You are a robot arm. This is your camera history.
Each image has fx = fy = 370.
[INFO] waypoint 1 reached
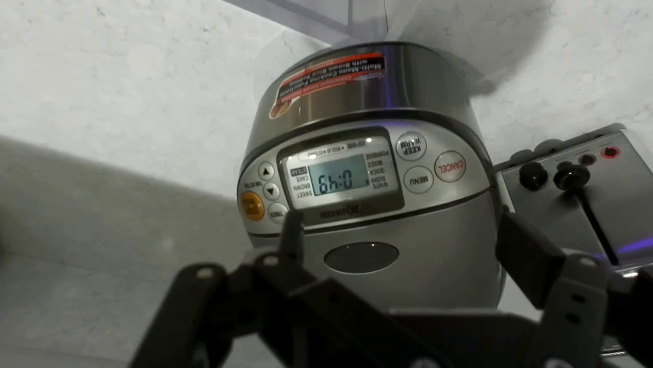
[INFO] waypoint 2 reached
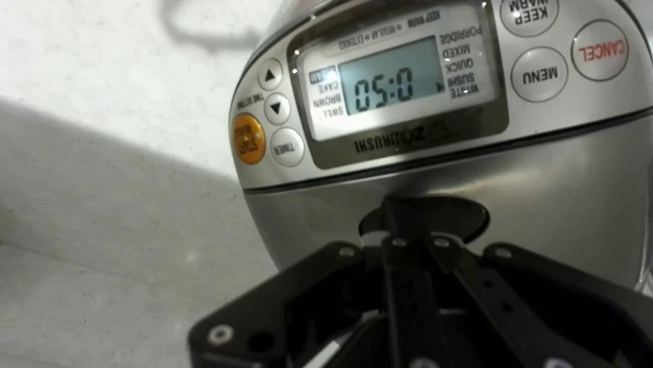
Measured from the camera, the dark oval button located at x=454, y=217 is 0.164 meters away.
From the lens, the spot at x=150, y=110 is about 0.392 meters away.
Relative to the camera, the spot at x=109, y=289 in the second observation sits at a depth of 0.632 meters.
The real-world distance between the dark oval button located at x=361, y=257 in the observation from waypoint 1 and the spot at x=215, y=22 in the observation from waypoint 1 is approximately 0.257 meters.
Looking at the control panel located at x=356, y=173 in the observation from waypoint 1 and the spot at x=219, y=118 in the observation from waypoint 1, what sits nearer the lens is the control panel located at x=356, y=173 in the observation from waypoint 1.
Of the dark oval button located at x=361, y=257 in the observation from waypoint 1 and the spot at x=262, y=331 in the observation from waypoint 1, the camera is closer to the spot at x=262, y=331 in the observation from waypoint 1.
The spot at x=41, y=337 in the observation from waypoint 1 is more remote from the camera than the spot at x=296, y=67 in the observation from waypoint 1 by 0.300 meters.
